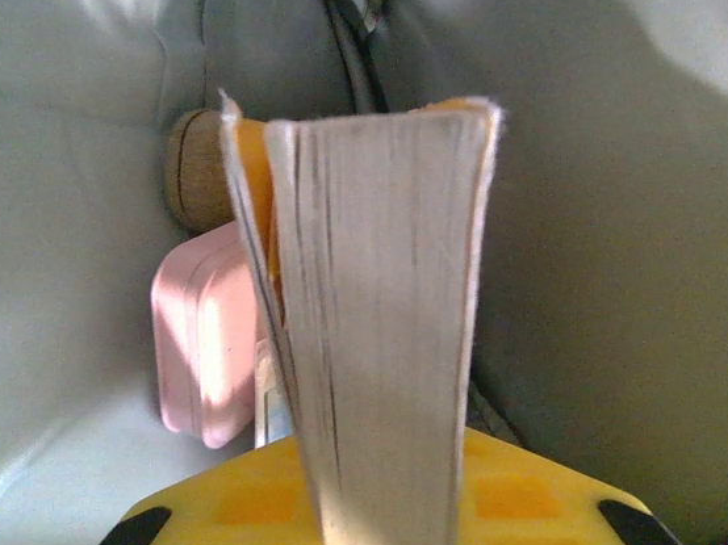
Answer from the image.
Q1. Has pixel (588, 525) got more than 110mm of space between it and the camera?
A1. No.

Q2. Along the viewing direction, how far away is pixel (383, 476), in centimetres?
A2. 6.0cm or so.

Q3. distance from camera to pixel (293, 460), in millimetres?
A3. Looks like 76mm.

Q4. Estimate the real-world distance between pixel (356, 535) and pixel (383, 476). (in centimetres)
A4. Around 0.9cm.

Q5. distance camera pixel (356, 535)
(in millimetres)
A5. I'd say 62mm.

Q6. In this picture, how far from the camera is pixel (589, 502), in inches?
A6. 2.5in.

